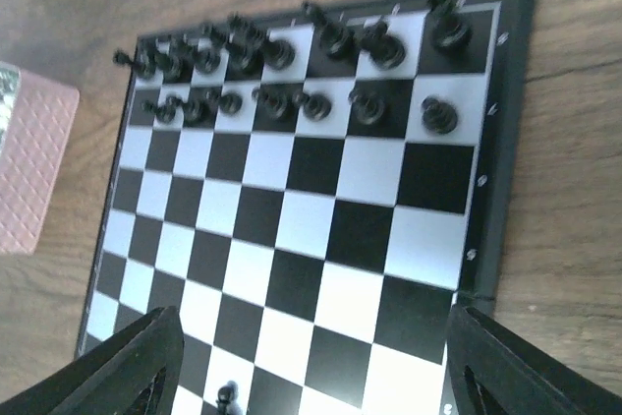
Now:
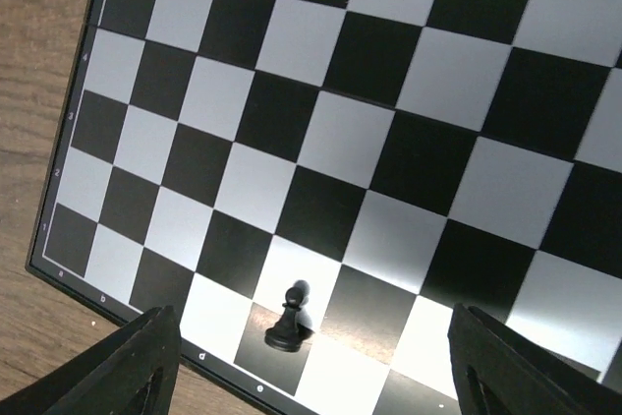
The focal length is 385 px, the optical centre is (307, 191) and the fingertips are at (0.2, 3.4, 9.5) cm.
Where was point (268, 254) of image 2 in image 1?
[210, 360]
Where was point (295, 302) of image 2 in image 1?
[224, 398]
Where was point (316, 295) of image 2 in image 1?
[242, 392]
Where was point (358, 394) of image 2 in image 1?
out of view
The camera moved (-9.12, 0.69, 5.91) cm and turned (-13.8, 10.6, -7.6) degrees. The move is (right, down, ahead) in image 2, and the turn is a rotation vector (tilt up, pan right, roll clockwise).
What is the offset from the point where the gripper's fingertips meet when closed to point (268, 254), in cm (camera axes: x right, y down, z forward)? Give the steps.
In image 1: (210, 360)
Lens distortion: small
Without the rotation = (210, 360) rotated by (13.8, -10.6, 7.6) degrees = (123, 247)
Shift in x = 123 - 268 = -145 px
Pixels from centre = 123 - 307 = -184 px
Depth = (focal length · move right - pixels from centre · move ahead) / shift = (385 · (-9.12) - (-184) · 5.91) / (-145) = (-3511.2 - (-1087.44)) / (-145) = -2423.76 / (-145) = 16.7 cm
Right of the camera = (x - centre x) · depth / focal length = (268 - 307) · 16.7 / 385 = -1.7 cm
Down from the camera = (y - centre y) · depth / focal length = (254 - 191) · 16.7 / 385 = 2.7 cm
Offset = (right, down, depth) - fingertips = (-1.7, 2.7, 16.7) - (0.2, 3.4, 9.5) = (-1.9, -0.7, 7.2) cm
Between the fingers? no
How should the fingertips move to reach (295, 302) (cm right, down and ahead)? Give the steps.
In image 1: (224, 398)
Lens distortion: small
Without the rotation = (224, 398) rotated by (13.8, -10.6, 7.6) degrees = (136, 283)
Shift in x = 136 - 295 = -159 px
Pixels from centre = 136 - 307 = -171 px
Depth = (focal length · move right - pixels from centre · move ahead) / shift = (385 · (-9.12) - (-171) · 5.91) / (-159) = (-3511.2 - (-1010.61)) / (-159) = -2500.59 / (-159) = 15.7 cm
Right of the camera = (x - centre x) · depth / focal length = (295 - 307) · 15.7 / 385 = -0.5 cm
Down from the camera = (y - centre y) · depth / focal length = (302 - 191) · 15.7 / 385 = 4.5 cm
Offset = (right, down, depth) - fingertips = (-0.5, 4.5, 15.7) - (0.2, 3.4, 9.5) = (-0.7, 1.1, 6.2) cm
Between the fingers? no
